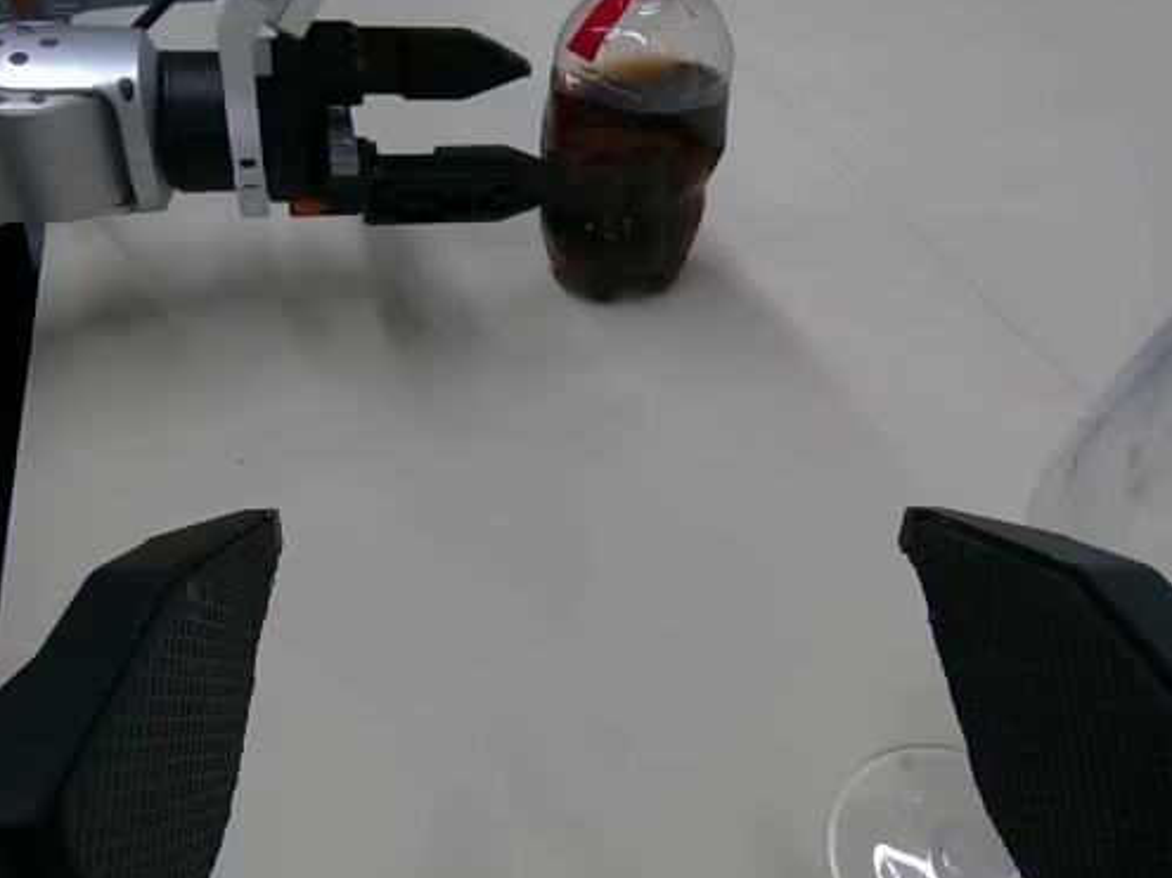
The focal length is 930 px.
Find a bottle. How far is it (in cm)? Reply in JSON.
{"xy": [638, 112], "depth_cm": 33.5}
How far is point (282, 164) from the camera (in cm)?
32.0
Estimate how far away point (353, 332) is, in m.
0.387
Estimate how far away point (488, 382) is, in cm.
36.9
